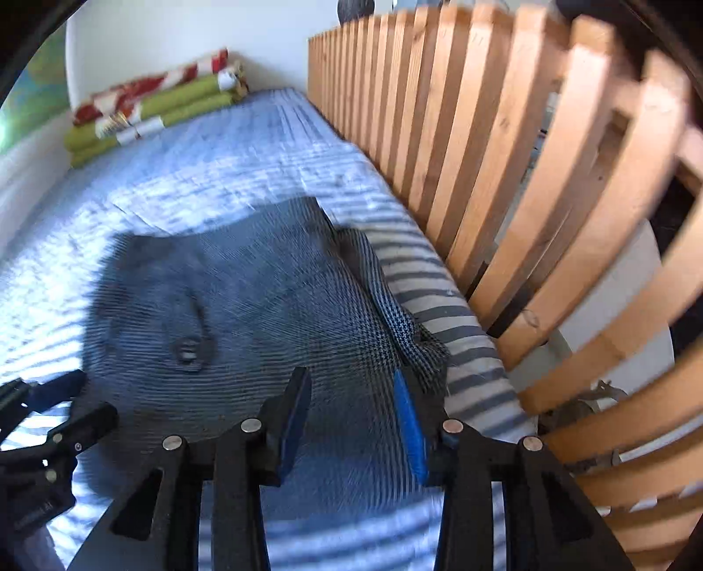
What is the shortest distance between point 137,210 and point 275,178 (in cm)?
22.8

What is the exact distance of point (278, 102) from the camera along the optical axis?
2.259 feet

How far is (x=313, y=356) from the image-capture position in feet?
0.50

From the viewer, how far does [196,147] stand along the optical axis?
1.470 ft

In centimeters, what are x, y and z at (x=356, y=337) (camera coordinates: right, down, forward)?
(0.3, 2.0, 15.8)

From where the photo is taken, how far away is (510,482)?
5.4cm

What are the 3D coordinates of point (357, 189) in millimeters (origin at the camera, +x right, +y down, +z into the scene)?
(7, -141, 317)

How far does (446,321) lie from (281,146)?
1.357 feet

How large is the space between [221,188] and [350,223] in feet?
0.67

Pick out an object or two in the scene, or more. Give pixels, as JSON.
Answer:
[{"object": "white wall", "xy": [175, 39]}]

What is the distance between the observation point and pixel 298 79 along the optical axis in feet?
2.93

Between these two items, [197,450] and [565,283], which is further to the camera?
[565,283]

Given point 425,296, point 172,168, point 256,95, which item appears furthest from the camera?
point 256,95

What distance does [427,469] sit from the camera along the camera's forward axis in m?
0.06

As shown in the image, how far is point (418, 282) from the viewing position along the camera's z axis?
0.754 ft

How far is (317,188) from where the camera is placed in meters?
0.32

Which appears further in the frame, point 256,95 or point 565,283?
point 256,95

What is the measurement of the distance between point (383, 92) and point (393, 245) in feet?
0.76
